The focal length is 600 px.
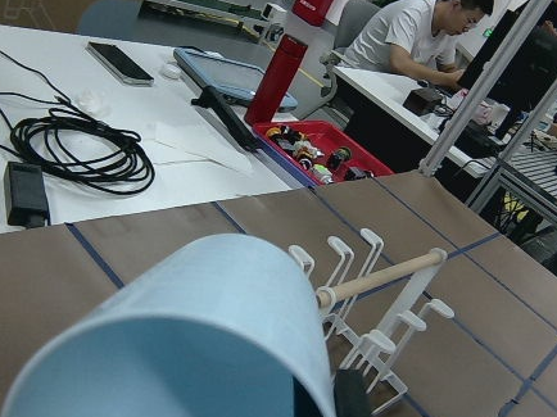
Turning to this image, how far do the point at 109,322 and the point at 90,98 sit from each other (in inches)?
42.02

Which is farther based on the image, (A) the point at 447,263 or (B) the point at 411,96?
(B) the point at 411,96

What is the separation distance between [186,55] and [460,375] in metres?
1.021

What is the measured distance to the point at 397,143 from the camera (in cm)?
217.5

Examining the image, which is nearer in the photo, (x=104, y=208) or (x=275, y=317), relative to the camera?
(x=275, y=317)

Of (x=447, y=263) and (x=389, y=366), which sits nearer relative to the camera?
(x=389, y=366)

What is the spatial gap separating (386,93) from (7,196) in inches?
65.15

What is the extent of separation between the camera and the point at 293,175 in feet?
4.080

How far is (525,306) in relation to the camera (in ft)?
3.559

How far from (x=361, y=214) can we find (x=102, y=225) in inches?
20.06

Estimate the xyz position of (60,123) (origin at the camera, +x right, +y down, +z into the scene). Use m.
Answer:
(-0.364, -0.142, 1.002)

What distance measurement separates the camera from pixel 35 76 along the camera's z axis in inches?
44.14

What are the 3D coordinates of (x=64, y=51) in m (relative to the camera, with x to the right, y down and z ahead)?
(-0.452, -0.332, 1.261)

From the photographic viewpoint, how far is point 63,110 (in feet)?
3.402

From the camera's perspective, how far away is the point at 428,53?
2.768 m

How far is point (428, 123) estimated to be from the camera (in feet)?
6.828

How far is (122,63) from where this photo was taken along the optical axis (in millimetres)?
1326

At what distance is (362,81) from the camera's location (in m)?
2.183

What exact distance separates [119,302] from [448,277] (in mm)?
954

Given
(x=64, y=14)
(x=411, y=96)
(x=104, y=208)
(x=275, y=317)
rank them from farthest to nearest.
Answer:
(x=64, y=14) → (x=411, y=96) → (x=104, y=208) → (x=275, y=317)

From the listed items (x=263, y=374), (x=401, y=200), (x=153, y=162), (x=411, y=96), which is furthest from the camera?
(x=411, y=96)

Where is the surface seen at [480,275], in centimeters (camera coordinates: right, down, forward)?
(37.7, 12.5, 110.7)

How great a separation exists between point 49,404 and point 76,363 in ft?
0.043
